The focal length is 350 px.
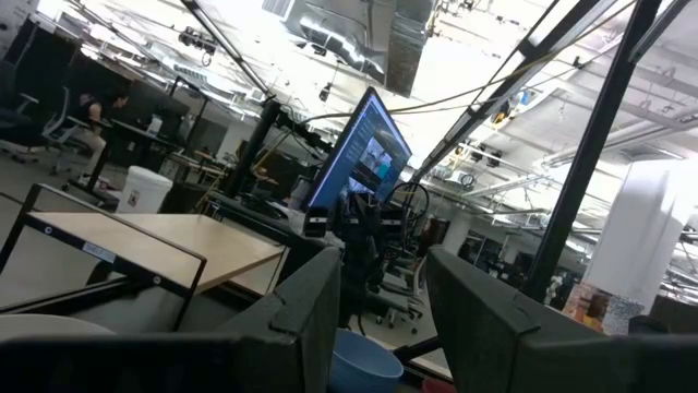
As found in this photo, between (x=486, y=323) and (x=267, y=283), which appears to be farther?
(x=267, y=283)

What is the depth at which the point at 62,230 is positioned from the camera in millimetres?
362

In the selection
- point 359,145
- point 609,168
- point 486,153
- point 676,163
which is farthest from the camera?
point 486,153

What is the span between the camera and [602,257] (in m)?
3.396

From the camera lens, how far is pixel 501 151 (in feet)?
15.037

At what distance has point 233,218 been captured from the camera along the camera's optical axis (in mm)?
1084

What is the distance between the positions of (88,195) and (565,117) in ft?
15.928

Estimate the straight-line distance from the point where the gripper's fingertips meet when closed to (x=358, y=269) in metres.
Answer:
0.599

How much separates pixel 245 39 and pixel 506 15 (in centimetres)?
320.3

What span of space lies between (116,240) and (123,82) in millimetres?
4562

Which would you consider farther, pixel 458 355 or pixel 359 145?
pixel 359 145

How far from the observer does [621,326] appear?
2.841 meters

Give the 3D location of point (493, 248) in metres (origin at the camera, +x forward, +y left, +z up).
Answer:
(4.723, -1.896, -0.647)

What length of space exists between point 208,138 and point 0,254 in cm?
460.8

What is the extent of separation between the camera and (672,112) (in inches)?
110.72

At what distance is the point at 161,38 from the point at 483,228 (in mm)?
4903

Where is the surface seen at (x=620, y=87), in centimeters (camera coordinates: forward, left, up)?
(74.3, -57.0, 23.8)

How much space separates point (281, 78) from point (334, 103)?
756mm

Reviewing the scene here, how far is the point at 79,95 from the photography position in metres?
3.738

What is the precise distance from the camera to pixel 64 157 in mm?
3860

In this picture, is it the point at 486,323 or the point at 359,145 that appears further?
the point at 359,145

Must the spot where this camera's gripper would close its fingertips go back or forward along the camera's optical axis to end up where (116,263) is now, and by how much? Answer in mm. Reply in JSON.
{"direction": "forward", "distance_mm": 247}

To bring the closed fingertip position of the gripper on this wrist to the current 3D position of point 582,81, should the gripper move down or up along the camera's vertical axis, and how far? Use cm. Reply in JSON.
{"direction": "up", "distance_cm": 103.9}

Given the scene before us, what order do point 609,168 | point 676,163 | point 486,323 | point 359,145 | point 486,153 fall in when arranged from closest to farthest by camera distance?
point 486,323
point 359,145
point 676,163
point 609,168
point 486,153

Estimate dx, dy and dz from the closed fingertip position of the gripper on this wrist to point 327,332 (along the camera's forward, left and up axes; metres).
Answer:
(-0.027, 0.016, -0.012)

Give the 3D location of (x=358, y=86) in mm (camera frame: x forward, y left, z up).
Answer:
(4555, -80, 1460)

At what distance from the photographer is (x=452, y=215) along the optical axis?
4.794 metres
